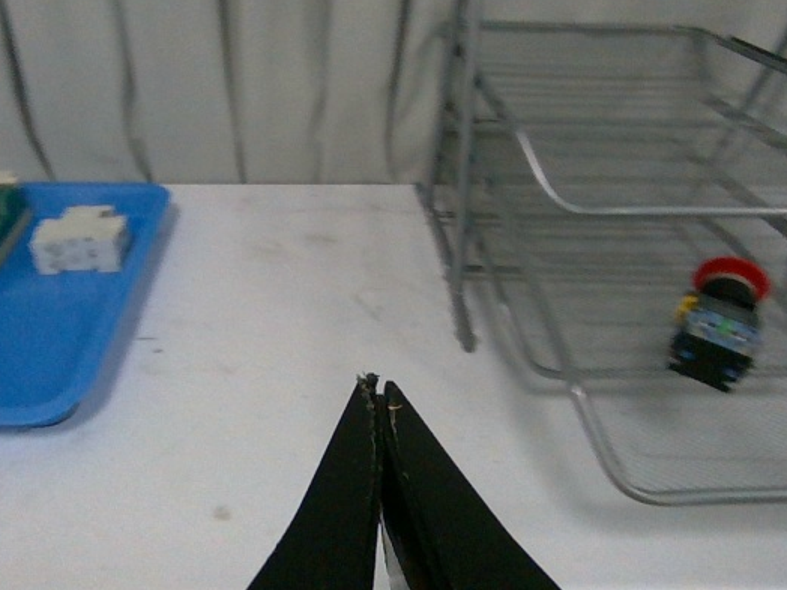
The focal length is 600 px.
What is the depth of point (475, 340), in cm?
48.9
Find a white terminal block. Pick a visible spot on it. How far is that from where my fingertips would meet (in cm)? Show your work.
Where the fingertips would meet: at (366, 380), depth ≈ 10.2 cm
White terminal block: at (81, 240), depth ≈ 55.0 cm
Ahead = object depth - fingertip depth = 55.0 - 10.2 = 44.8 cm
Right of the fingertips ≈ -22.2 cm
Down from the fingertips ≈ -3.3 cm
Distance = √(ahead² + right² + down²) = √(44.8² + (-22.2)² + (-3.3)²) = 50.1 cm
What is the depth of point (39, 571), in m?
0.321
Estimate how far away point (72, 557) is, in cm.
32.8
